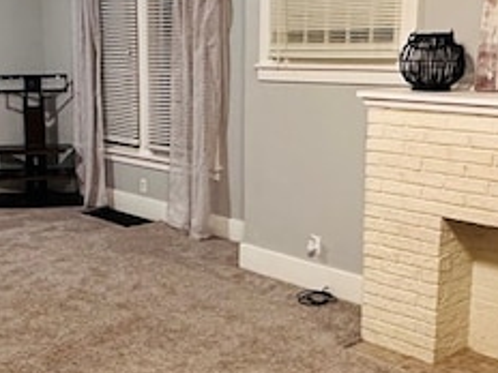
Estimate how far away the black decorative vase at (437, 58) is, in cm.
347.1
